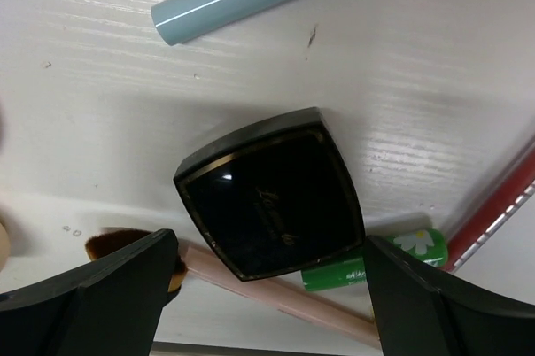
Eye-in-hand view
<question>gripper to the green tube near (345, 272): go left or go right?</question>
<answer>Right.</answer>
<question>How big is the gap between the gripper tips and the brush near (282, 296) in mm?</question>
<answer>47 millimeters.</answer>
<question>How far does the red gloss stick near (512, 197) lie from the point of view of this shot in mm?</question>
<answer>148 millimeters.</answer>
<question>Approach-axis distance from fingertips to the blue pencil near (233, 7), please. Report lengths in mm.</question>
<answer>35 millimeters.</answer>
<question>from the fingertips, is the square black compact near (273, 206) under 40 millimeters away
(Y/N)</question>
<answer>Y.</answer>
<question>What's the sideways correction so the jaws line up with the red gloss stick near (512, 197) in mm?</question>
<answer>Right 105 millimeters.</answer>
